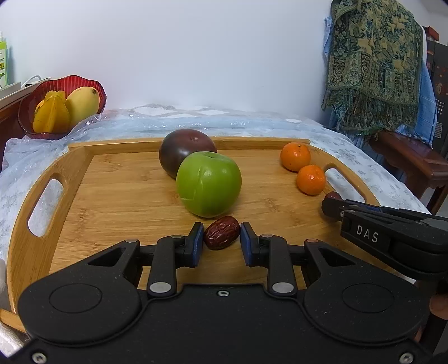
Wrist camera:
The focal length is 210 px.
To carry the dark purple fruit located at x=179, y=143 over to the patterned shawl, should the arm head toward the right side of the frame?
yes
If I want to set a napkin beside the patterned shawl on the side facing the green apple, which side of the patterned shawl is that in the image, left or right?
left
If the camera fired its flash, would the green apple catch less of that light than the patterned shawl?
no
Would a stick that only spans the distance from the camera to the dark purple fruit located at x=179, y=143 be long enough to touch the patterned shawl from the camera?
no
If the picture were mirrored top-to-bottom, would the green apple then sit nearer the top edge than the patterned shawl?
yes
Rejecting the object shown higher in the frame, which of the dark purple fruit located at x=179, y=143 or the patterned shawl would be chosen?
the dark purple fruit
